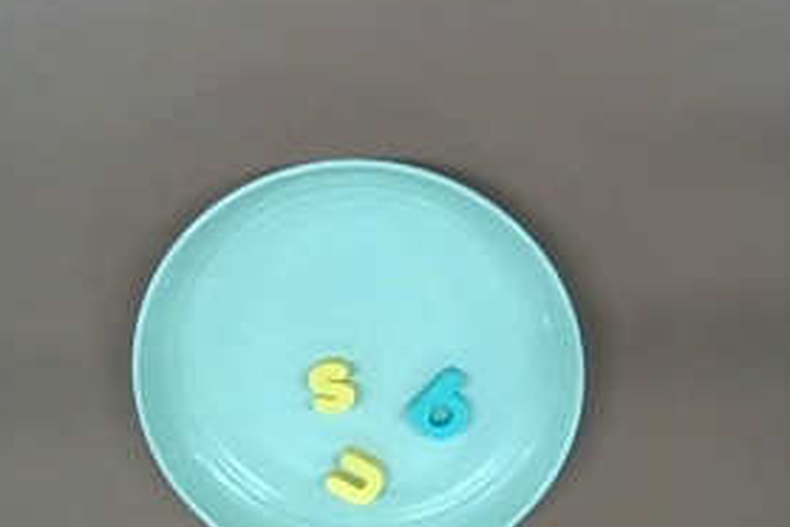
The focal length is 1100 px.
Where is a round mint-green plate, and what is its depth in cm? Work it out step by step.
Location: (380, 267)
Opposite edges: (134, 369), (581, 369)
Size in pixels = 581 − 134 = 447 px
Physical size ≈ 19.7 cm
Distance from the camera = focal length × physical size / size in pixels = 1100 × 19.7 / 447 = 48.5 cm
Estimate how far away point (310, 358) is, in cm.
49.9
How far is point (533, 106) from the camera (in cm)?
47.1
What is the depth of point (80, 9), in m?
0.464
